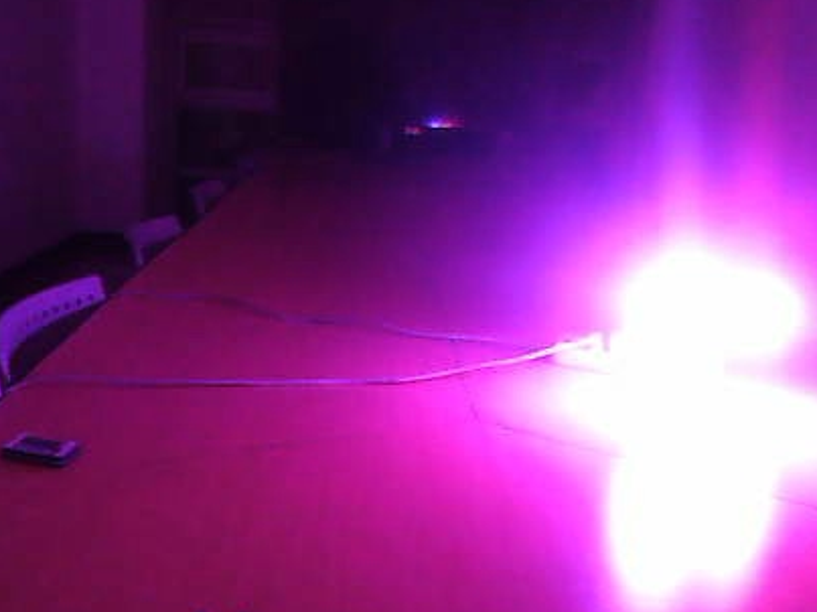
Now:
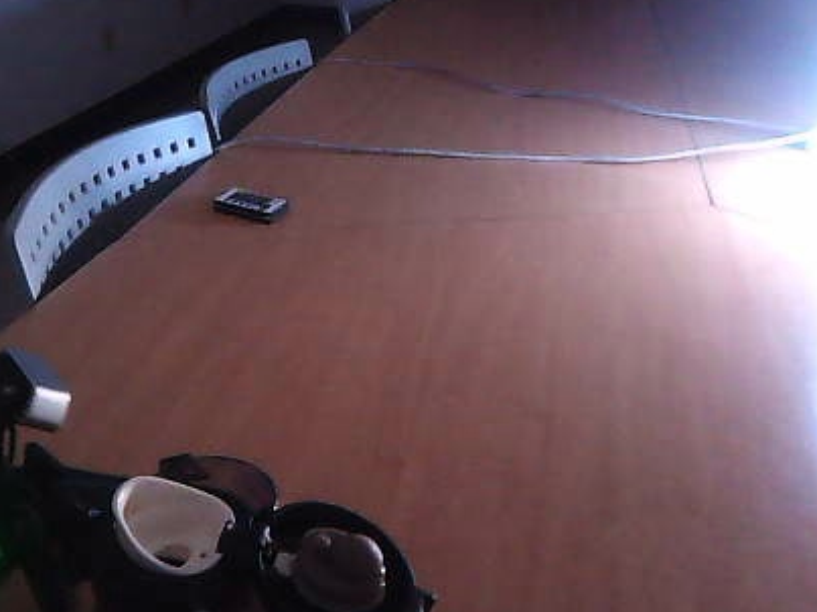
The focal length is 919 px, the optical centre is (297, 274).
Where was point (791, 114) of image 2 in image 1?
[537, 330]
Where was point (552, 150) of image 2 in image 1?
[334, 374]
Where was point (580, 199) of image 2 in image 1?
[362, 421]
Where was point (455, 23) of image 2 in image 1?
[241, 254]
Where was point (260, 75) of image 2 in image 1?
[52, 312]
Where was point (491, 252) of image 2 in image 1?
[282, 481]
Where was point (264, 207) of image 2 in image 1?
[54, 451]
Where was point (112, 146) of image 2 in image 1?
out of view
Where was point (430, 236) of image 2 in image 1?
[223, 468]
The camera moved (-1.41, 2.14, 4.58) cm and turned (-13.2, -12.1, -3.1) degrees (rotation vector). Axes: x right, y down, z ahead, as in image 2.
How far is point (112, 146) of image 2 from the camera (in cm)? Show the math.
In image 1: out of view, so can't triangulate
Estimated depth ~ 121.7 cm
